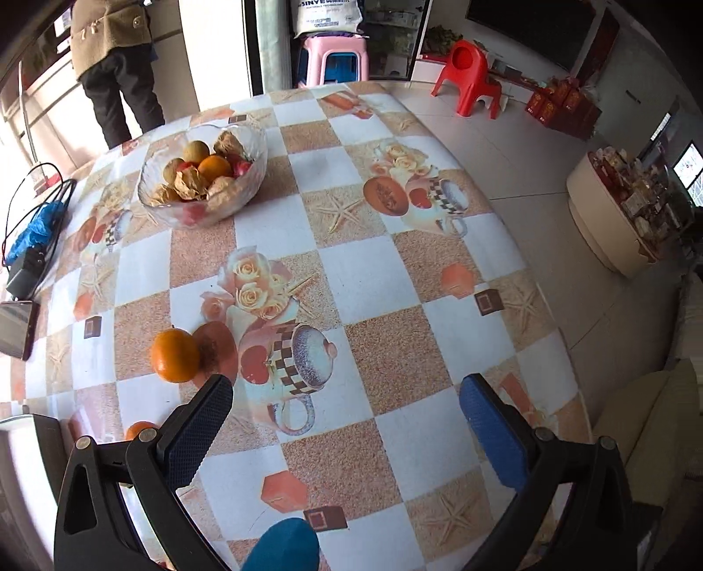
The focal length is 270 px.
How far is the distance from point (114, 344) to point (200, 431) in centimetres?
16.1

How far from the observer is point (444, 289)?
202mm

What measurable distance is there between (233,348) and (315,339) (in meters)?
0.057

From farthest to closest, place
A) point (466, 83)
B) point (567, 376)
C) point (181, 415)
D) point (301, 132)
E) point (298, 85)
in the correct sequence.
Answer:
point (466, 83), point (298, 85), point (301, 132), point (567, 376), point (181, 415)

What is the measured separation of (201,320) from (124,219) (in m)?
0.167

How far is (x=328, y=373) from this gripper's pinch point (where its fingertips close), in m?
0.045

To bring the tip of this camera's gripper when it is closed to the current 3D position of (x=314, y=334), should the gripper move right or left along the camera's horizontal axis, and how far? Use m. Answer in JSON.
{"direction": "left", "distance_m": 0.020}

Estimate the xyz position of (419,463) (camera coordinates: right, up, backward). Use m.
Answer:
(0.050, -0.109, -0.152)

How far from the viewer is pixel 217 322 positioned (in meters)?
0.178

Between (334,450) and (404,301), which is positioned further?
(404,301)

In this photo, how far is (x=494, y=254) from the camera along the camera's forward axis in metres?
0.218

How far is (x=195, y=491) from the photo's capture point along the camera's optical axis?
0.128 m

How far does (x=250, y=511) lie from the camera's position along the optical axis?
12.8 cm

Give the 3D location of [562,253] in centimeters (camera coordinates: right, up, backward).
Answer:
(109.2, 23.5, -101.9)

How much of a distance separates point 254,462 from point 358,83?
504 mm

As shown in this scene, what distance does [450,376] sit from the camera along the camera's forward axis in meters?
0.176

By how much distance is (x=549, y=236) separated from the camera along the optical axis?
3.443 ft

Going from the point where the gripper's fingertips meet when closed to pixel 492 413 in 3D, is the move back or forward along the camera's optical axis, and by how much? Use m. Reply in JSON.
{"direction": "back", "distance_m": 0.054}

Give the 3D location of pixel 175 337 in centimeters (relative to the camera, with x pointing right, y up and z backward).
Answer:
(-10.7, -2.4, -14.7)

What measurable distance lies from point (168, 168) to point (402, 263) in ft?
0.745

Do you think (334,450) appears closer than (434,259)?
Yes

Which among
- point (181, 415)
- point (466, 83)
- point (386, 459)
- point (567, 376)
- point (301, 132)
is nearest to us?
point (181, 415)

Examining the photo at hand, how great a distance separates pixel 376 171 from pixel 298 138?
10.1 cm

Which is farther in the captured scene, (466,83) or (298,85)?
(466,83)

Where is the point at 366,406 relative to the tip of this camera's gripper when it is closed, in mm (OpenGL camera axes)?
(14, -34, -35)

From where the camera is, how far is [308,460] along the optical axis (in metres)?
0.148

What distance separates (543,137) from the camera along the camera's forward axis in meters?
1.583
